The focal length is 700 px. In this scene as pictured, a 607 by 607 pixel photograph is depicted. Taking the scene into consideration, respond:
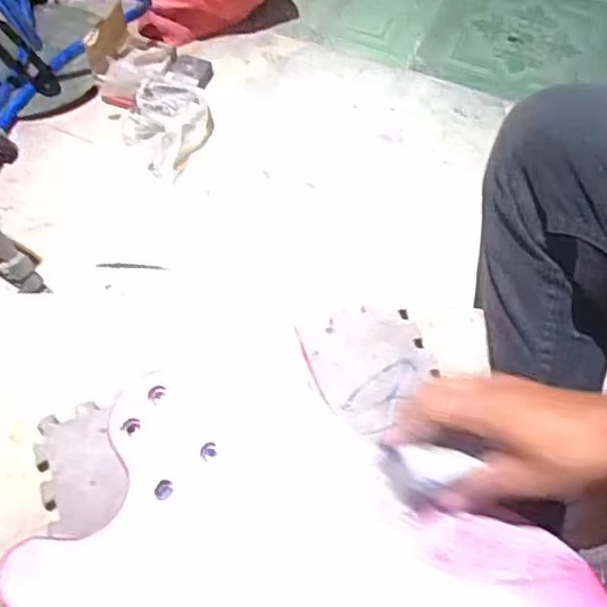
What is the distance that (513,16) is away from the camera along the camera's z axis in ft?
4.531

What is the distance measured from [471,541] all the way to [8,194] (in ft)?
3.269

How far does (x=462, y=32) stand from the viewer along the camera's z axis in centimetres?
135.9

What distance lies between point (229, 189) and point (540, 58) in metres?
0.671

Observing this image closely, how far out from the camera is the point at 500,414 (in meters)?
0.432

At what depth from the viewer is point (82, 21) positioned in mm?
1367

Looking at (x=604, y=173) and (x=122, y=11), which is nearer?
(x=604, y=173)

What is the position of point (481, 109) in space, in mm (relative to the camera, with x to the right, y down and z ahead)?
(332, -362, 1263)

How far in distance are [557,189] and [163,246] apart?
76.8 cm

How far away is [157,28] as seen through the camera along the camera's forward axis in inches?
52.09

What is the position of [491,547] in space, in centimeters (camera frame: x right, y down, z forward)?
(12.4, 15.9, 45.8)

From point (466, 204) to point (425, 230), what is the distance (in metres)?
0.091

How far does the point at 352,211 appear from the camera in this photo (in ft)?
3.882

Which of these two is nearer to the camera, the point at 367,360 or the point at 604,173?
the point at 604,173

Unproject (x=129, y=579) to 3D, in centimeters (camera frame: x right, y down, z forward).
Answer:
(-10.8, 17.2, 46.2)

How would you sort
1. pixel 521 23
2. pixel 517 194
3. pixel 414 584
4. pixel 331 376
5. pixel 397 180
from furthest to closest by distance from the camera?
pixel 521 23
pixel 397 180
pixel 331 376
pixel 517 194
pixel 414 584

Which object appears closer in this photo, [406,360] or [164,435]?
[164,435]

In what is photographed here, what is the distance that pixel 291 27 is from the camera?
54.09 inches

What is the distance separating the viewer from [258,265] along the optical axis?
110.9 centimetres

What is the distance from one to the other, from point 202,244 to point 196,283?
84mm

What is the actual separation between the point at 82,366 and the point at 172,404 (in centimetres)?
11.0

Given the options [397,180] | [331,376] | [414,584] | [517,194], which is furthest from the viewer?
[397,180]

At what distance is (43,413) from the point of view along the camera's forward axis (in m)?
0.556
